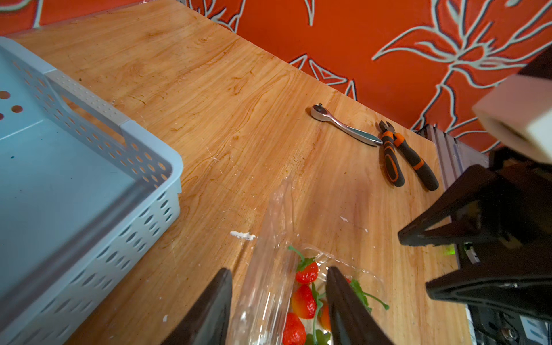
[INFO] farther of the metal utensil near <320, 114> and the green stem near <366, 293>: the metal utensil
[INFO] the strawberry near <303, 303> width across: 24 mm
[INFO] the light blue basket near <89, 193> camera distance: 193 mm
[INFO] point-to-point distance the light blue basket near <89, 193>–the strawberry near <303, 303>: 236 mm
